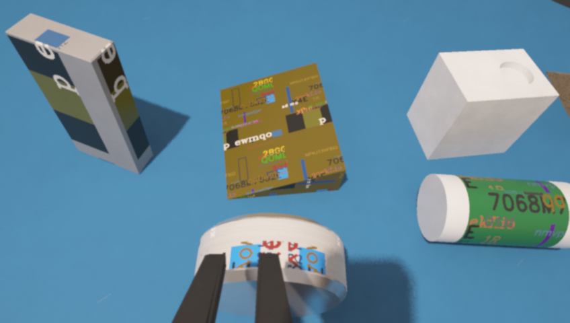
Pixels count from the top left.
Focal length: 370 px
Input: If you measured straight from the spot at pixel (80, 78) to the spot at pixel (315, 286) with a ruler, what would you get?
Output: roughly 17.6 centimetres
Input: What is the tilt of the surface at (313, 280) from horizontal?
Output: roughly 52°
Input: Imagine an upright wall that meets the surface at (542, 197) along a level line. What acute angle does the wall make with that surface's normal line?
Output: roughly 2°
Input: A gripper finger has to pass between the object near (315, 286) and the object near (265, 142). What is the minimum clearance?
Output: roughly 5.2 centimetres
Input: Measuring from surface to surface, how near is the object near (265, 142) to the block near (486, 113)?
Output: roughly 8.5 centimetres
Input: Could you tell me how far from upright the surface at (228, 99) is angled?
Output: roughly 71°
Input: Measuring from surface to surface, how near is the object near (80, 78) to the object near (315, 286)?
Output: roughly 9.4 centimetres
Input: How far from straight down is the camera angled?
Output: roughly 35°
